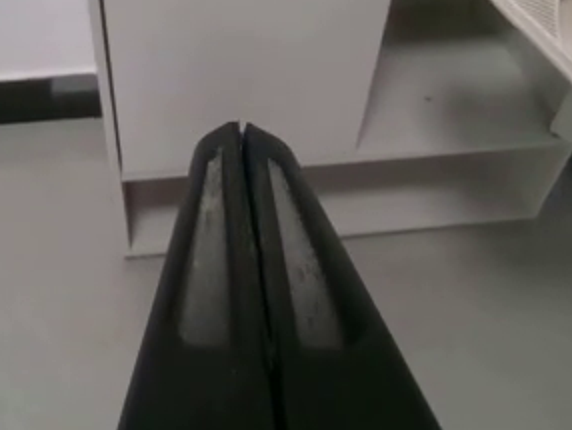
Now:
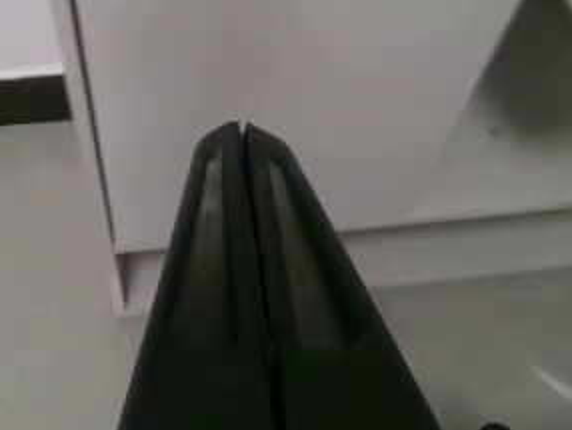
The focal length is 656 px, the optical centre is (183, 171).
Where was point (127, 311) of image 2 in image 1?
[131, 250]
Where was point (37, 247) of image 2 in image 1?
[57, 209]
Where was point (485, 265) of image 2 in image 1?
[433, 218]
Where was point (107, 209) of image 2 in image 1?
[117, 136]
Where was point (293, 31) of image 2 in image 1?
out of view
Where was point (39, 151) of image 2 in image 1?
[59, 139]
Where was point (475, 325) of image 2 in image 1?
[426, 265]
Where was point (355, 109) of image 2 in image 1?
[299, 44]
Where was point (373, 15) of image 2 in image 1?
out of view
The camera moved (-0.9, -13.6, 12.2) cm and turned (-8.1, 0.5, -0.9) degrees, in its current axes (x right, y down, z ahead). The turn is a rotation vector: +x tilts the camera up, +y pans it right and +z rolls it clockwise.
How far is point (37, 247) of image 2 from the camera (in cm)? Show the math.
Match in image 1: (57, 209)
Lens distortion: small
Without the rotation = (57, 209) rotated by (8.1, -0.5, 0.9) degrees = (51, 114)
Shift in y = 114 - 247 = -133 px
Pixels from centre = 114 - 171 = -57 px
Depth = (focal length * move down - pixels from centre * move ahead) / shift = (656 * (-13.6) - (-57) * 12.2) / (-133) = (-8921.6 - (-695.4)) / (-133) = -8226.2 / (-133) = 61.9 cm
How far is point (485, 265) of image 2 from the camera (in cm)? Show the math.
Match in image 1: (433, 218)
Lens distortion: small
Without the rotation = (433, 218) rotated by (8.1, -0.5, 0.9) degrees = (426, 129)
Shift in y = 129 - 265 = -136 px
Pixels from centre = 129 - 171 = -42 px
Depth = (focal length * move down - pixels from centre * move ahead) / shift = (656 * (-13.6) - (-42) * 12.2) / (-136) = (-8921.6 - (-512.4)) / (-136) = -8409.2 / (-136) = 61.8 cm
